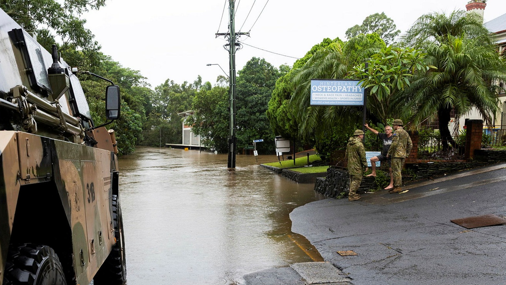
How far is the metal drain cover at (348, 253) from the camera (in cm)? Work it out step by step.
Edge pixels: (338, 253), (356, 252)
Actual span ≈ 25.1 cm
Apparent span = sqrt((356 - 338)^2 + (253 - 252)^2) = 18 px
Focal length ≈ 510 px
Depth = focal length * actual span / apparent span = 510 * 25.1 / 18 = 711.2 cm
